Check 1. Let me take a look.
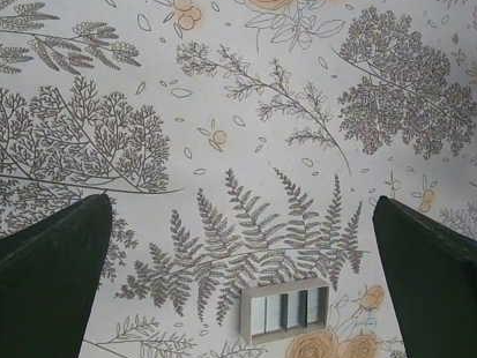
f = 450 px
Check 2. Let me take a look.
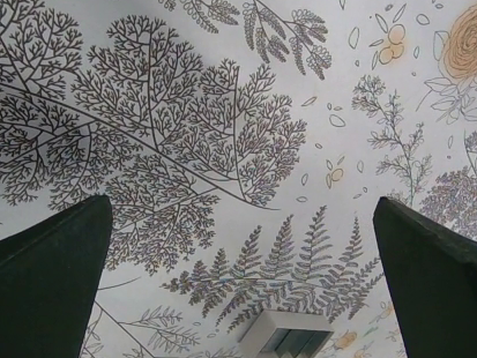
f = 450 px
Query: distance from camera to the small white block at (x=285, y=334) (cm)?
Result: about 26.6 cm
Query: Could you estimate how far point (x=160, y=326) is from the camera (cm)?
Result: about 23.3 cm
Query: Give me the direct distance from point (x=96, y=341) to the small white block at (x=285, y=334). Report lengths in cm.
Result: about 10.6 cm
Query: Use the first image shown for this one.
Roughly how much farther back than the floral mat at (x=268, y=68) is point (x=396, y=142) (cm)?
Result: about 4.6 cm
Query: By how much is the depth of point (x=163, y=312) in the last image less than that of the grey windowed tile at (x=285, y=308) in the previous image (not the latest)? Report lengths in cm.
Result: 4.5 cm
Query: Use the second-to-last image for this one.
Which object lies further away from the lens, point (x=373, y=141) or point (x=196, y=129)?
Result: point (x=373, y=141)
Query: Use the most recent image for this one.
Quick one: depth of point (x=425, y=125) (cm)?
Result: about 23.3 cm
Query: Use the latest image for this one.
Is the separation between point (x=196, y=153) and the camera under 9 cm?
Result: no
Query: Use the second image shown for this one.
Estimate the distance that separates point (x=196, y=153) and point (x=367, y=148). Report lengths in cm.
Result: about 9.1 cm
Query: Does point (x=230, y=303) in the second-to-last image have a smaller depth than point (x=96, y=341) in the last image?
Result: no
